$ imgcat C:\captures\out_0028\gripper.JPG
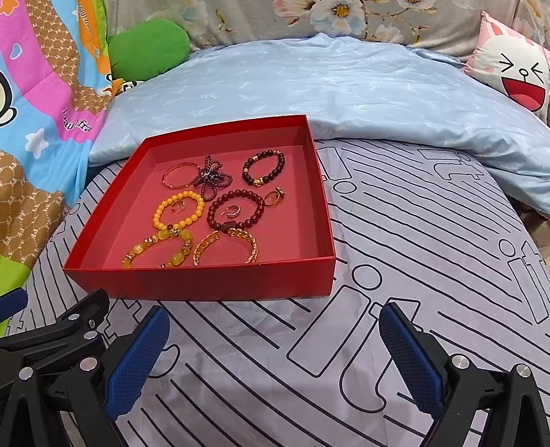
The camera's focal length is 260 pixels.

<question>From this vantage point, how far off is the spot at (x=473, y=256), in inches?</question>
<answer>7.9</answer>
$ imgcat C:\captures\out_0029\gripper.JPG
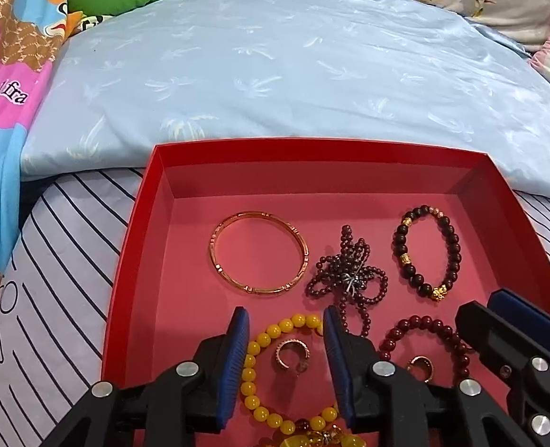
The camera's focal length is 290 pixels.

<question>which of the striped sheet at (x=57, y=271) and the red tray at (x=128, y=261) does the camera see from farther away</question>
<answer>striped sheet</answer>
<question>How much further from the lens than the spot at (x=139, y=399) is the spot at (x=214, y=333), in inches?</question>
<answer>3.2</answer>
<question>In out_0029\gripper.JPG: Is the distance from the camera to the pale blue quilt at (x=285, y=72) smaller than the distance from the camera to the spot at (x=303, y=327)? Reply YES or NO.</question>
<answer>NO.</answer>
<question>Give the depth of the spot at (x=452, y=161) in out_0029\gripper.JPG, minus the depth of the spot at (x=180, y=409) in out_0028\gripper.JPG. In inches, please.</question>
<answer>1.7</answer>
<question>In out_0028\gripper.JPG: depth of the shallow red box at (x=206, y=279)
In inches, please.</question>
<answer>7.0</answer>
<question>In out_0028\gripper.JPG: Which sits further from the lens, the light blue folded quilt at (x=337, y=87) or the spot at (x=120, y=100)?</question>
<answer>spot at (x=120, y=100)</answer>
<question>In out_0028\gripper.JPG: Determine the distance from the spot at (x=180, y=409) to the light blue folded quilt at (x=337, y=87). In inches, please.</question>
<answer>20.8</answer>
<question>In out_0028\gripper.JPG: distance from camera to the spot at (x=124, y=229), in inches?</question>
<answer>11.0</answer>
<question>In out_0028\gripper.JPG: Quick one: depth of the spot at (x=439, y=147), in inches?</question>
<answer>13.5</answer>
